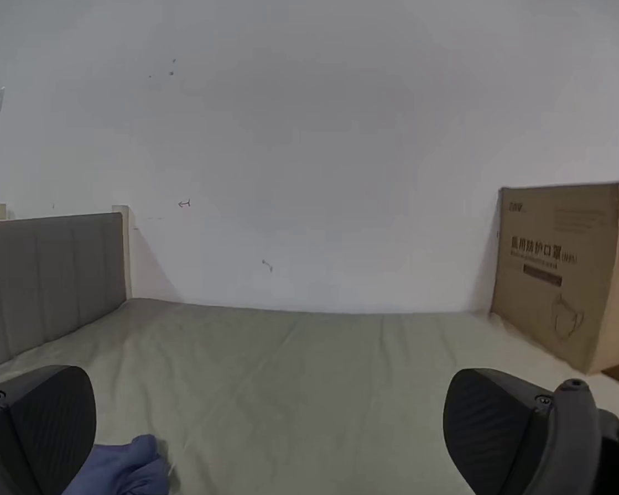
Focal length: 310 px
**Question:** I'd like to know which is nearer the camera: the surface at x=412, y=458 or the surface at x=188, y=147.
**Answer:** the surface at x=412, y=458

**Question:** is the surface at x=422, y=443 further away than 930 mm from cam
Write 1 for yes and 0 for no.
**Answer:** 0

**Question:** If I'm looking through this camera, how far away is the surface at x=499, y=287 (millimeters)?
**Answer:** 1134 mm

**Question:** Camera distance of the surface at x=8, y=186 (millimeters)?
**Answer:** 1116 mm

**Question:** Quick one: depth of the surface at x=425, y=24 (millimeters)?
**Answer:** 1021 mm

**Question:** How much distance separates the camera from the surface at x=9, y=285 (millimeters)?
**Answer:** 533 mm

